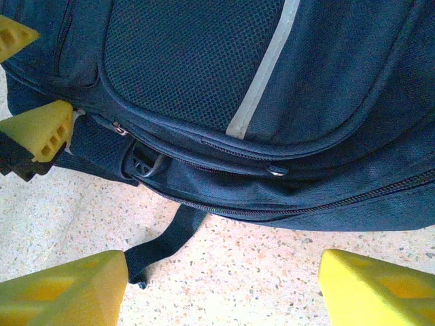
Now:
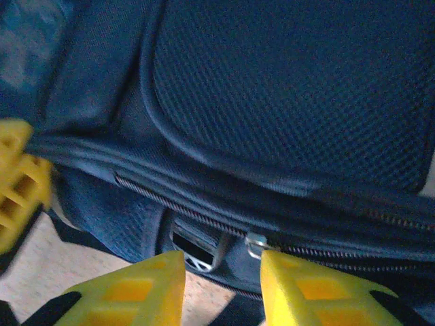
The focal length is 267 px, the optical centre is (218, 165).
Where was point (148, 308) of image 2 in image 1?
on the gripper
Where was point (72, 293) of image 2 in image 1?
on the gripper
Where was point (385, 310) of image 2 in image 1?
on the gripper
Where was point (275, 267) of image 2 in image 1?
on the gripper
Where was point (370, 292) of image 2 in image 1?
on the gripper
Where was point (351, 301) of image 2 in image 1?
on the gripper
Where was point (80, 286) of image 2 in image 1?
on the gripper
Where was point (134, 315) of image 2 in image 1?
on the gripper
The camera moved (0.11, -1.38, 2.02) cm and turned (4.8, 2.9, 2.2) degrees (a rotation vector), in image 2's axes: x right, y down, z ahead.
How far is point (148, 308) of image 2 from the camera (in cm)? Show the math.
Match in image 1: it moves with the camera, so can't triangulate
Estimated depth: about 5.7 cm
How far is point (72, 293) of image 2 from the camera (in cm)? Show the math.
Match in image 1: it moves with the camera, so can't triangulate
Estimated depth: about 6.3 cm
